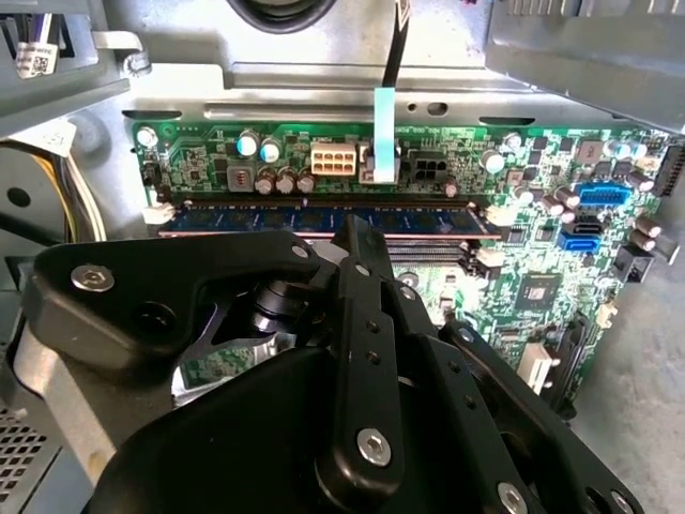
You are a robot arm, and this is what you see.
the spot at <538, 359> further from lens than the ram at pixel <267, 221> Yes.
